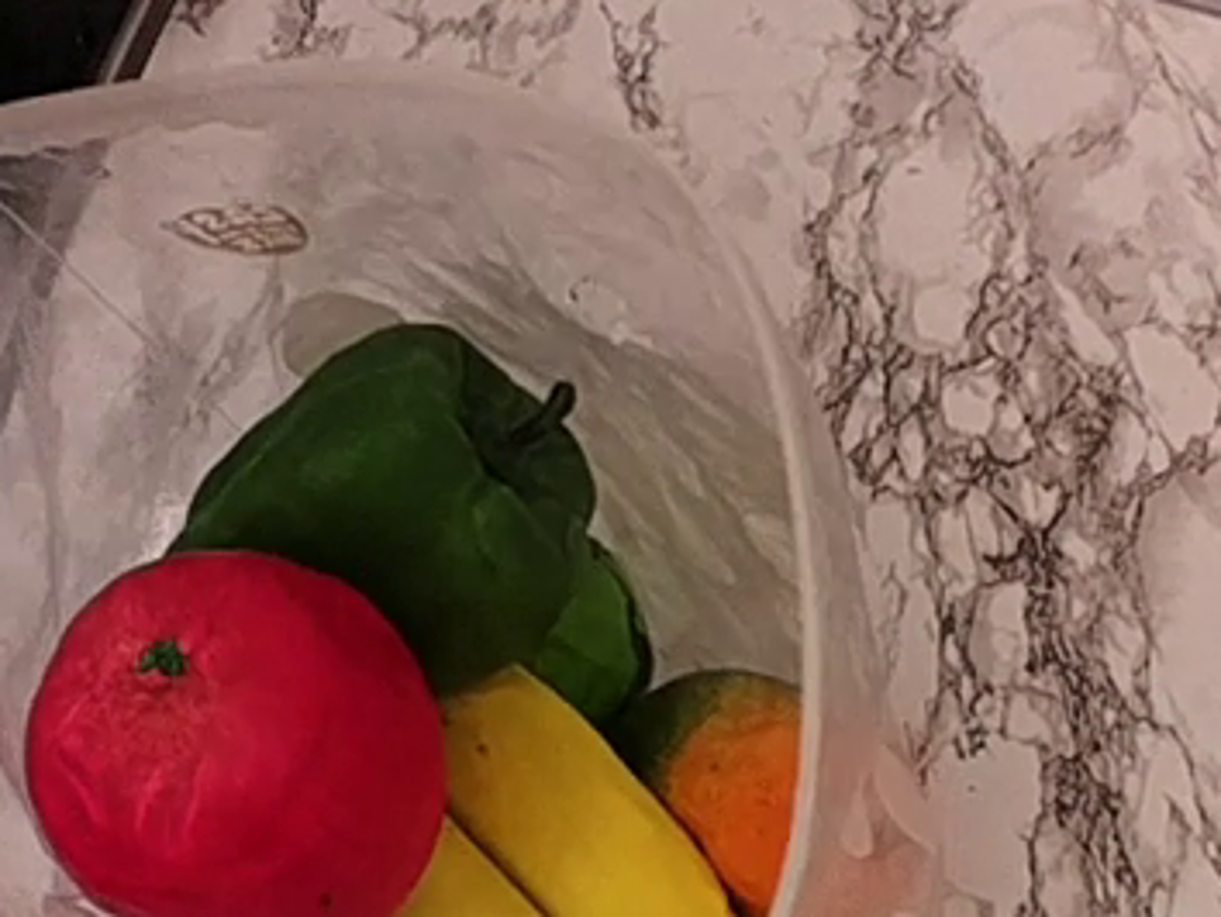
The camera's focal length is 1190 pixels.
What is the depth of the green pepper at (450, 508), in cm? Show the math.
Real size ≈ 6.9 cm
Endpoints: (272, 414), (577, 576)
Size in the image = √((577 - 272)² + (576 - 414)²) = 345 px
Depth = focal length × real size / size in the image = 1190 × 6.9 / 345 = 23.8 cm
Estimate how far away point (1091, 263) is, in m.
0.47
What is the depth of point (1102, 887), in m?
0.37
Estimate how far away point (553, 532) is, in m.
0.23
